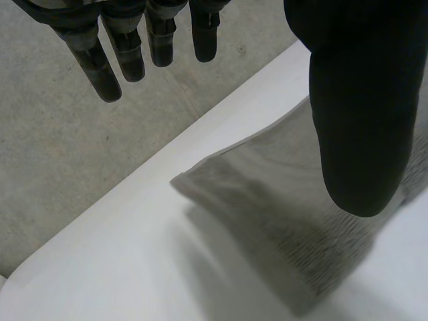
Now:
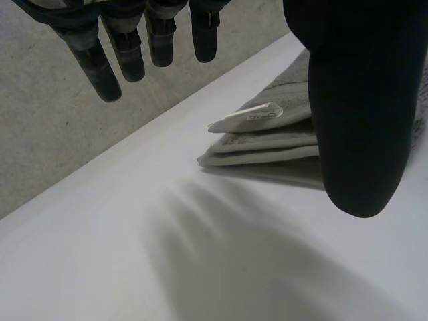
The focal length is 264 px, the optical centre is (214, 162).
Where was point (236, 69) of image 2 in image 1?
[267, 68]
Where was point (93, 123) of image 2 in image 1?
[131, 136]
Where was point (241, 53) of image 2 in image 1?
[270, 51]
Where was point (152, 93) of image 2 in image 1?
[186, 101]
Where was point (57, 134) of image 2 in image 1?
[99, 150]
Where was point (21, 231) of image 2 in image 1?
[78, 247]
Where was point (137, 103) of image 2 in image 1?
[172, 112]
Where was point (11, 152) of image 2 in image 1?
[58, 171]
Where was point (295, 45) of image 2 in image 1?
hidden
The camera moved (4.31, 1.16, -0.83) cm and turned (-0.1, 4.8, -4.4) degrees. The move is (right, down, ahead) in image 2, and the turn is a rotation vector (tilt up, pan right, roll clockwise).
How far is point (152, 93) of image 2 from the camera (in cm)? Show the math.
Same point in image 1: (186, 101)
Lens distortion: small
With the camera's turn undone = (186, 101) rotated by (0.1, -4.8, 4.4) degrees = (168, 97)
Parallax in x = 168 - 152 = 16 px
Pixels from centre = 168 - 214 = -46 px
Depth = (focal length · move right - pixels from centre · move ahead) / parallax = (264 · 4.31 - (-46) · (-0.83)) / 16 = (1137.84 - 38.18) / 16 = 1099.66 / 16 = 68.7 cm
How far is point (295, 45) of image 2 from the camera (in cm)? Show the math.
Same point in image 1: hidden, so can't triangulate
Depth ≈ 70.8 cm
